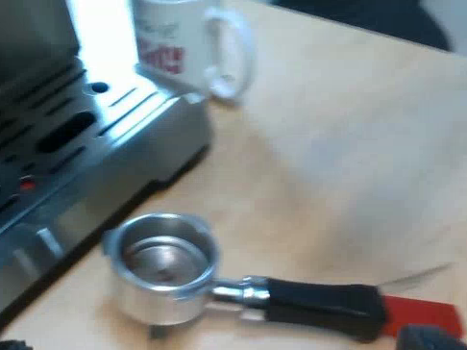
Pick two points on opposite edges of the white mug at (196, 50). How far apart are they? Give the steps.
Physical span ≈ 10.4 cm
Endpoints: (137, 50), (254, 50)
Span in pixels = 254 - 137 = 117 px
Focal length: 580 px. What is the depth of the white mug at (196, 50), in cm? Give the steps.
Distance = focal length × physical span / span in pixels = 580 × 10.4 / 117 = 51.6 cm
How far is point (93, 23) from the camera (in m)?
0.638
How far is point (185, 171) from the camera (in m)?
0.462
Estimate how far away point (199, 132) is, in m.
0.447
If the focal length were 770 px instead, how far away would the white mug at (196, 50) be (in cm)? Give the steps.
Distance = focal length × physical span / span in pixels = 770 × 10.4 / 117 = 68.4 cm
